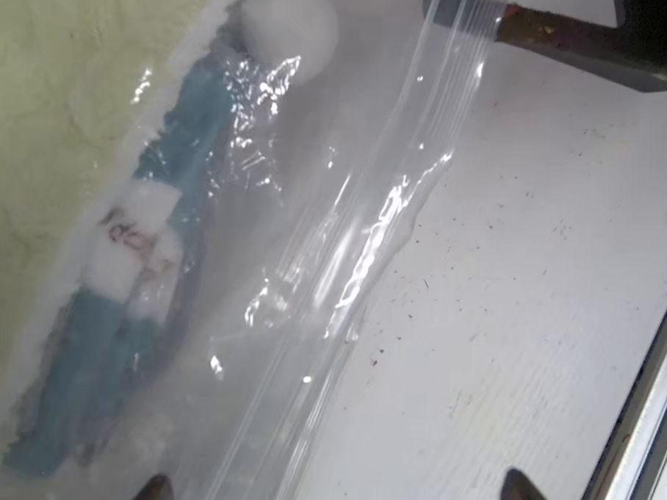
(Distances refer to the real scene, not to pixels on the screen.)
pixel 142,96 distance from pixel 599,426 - 0.249m
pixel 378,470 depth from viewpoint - 0.242m
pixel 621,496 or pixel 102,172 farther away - pixel 621,496
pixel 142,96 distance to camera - 0.151m
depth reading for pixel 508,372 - 0.256m
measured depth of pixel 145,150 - 0.159m
